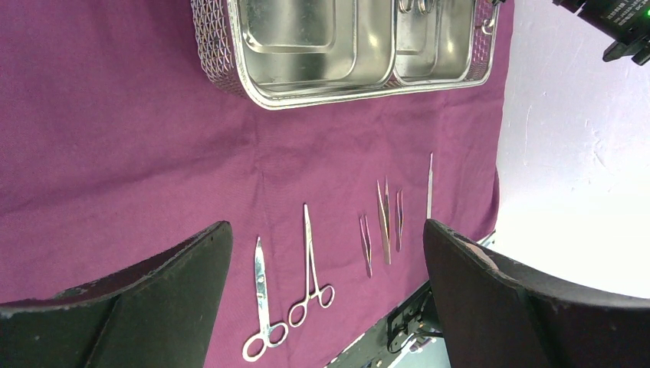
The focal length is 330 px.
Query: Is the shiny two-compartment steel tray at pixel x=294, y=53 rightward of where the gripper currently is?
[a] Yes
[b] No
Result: [b]
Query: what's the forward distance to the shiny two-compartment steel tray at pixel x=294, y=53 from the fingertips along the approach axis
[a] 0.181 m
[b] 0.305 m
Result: [a]
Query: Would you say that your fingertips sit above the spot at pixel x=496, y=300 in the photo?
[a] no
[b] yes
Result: [b]
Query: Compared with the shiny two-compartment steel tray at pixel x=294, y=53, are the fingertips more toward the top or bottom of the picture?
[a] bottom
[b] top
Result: [a]
